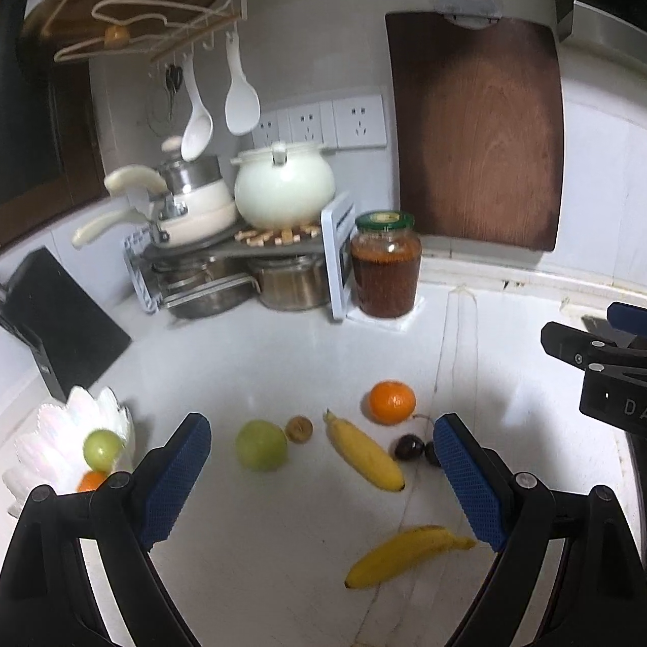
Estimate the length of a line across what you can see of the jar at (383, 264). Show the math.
True size ≈ 9.4 cm
Edge pixels: (352, 264), (420, 264)
Apparent size = 420 − 352 = 68 px
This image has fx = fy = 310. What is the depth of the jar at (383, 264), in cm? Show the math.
Depth = focal length × true size / apparent size = 310 × 9.4 / 68 = 42.9 cm
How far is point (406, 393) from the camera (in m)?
0.29
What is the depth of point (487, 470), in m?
0.07
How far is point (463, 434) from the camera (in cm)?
9.1
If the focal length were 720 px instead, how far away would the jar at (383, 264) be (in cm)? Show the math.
Depth = focal length × true size / apparent size = 720 × 9.4 / 68 = 99.5 cm
